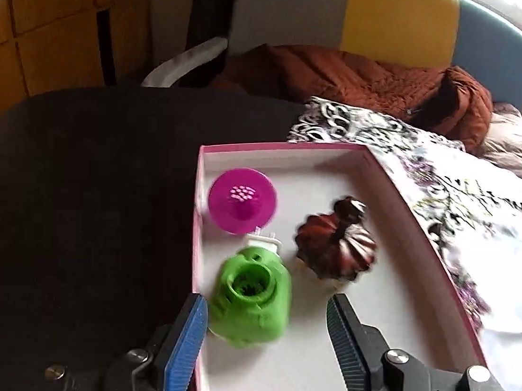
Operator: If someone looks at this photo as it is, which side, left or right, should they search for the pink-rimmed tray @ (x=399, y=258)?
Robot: right
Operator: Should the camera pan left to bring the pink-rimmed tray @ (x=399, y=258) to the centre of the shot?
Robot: no
